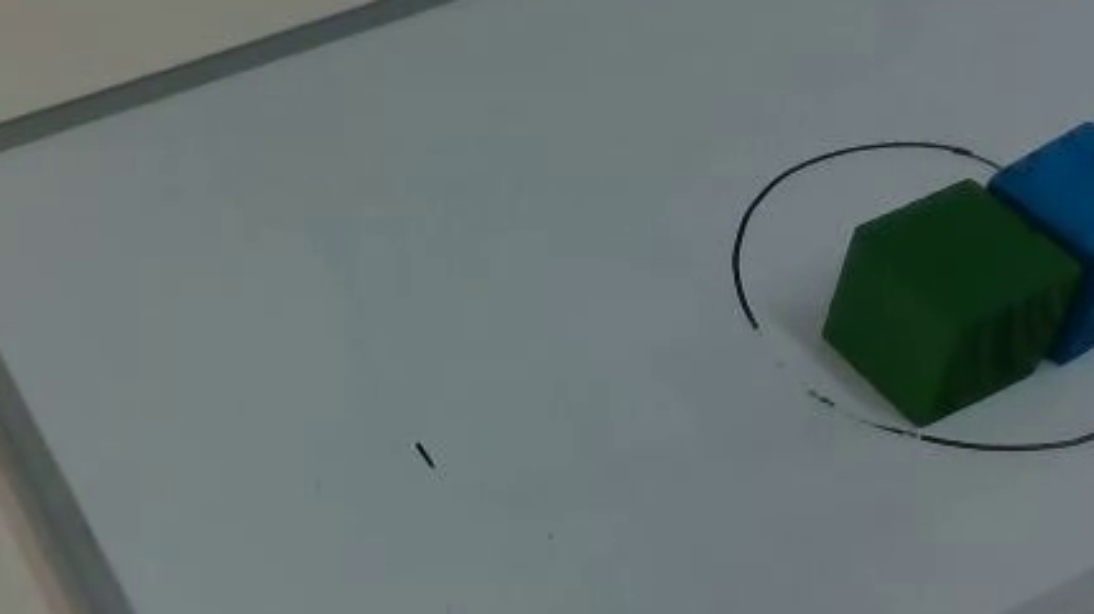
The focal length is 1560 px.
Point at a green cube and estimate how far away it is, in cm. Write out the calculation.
Pixel: (955, 294)
Endpoints: (866, 224), (1028, 372)
Apparent size = sqrt((1028 - 866)^2 + (372 - 224)^2) = 219 px
Real size ≈ 7.3 cm
Distance from the camera = focal length * real size / apparent size = 1560 * 7.3 / 219 = 52.0 cm
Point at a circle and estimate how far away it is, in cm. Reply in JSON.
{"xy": [824, 385], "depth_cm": 52.2}
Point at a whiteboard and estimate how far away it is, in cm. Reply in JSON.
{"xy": [462, 536], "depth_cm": 48.6}
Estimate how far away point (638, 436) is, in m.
0.51
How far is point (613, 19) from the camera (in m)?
0.66
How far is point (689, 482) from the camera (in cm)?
49.7
